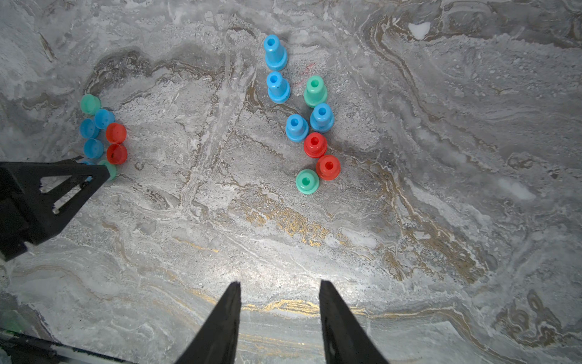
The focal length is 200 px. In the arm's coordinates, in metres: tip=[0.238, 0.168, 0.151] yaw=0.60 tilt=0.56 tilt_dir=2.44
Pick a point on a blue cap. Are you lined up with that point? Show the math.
Blue cap: pixel (275, 52)
Spot straight below the gripper: (303, 234)
Offset right in the picture: about -0.026 m
Offset up in the picture: about 0.183 m
Picture right, in the arm's axes = (cos(yaw), sin(yaw)) = (cos(0.60), sin(0.60)) = (0.825, 0.565)
Picture up, in the arm's axes = (-sin(yaw), cos(yaw)) = (-0.565, 0.825)
Move = offset right * picture right + offset up * picture up = -0.026 * (0.825, 0.565) + 0.183 * (-0.565, 0.825) = (-0.125, 0.136) m
New position = tip + move = (0.238, 0.168) + (-0.125, 0.136) = (0.113, 0.304) m
Distance to move = sqrt((-0.125)^2 + 0.136^2) = 0.185 m
Lined up (within 0.02 m)? 0.185 >= 0.02, so no
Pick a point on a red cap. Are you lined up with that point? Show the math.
Red cap: pixel (316, 142)
Spot straight below the gripper: (303, 234)
Offset right in the picture: about 0.015 m
Offset up in the picture: about 0.094 m
Picture right, in the arm's axes = (cos(yaw), sin(yaw)) = (cos(0.60), sin(0.60)) = (0.825, 0.565)
Picture up, in the arm's axes = (-sin(yaw), cos(yaw)) = (-0.565, 0.825)
Move = offset right * picture right + offset up * picture up = 0.015 * (0.825, 0.565) + 0.094 * (-0.565, 0.825) = (-0.041, 0.086) m
New position = tip + move = (0.238, 0.168) + (-0.041, 0.086) = (0.197, 0.254) m
Distance to move = sqrt((-0.041)^2 + 0.086^2) = 0.095 m
Lined up (within 0.02 m)? 0.095 >= 0.02, so no
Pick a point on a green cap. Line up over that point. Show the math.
Green cap: pixel (308, 180)
Spot straight below the gripper: (303, 234)
Offset right in the picture: about 0.006 m
Offset up in the picture: about 0.057 m
Picture right, in the arm's axes = (cos(yaw), sin(yaw)) = (cos(0.60), sin(0.60)) = (0.825, 0.565)
Picture up, in the arm's axes = (-sin(yaw), cos(yaw)) = (-0.565, 0.825)
Move = offset right * picture right + offset up * picture up = 0.006 * (0.825, 0.565) + 0.057 * (-0.565, 0.825) = (-0.027, 0.050) m
New position = tip + move = (0.238, 0.168) + (-0.027, 0.050) = (0.211, 0.218) m
Distance to move = sqrt((-0.027)^2 + 0.050^2) = 0.057 m
Lined up to begin with (within 0.02 m)? 0.057 >= 0.02, so no
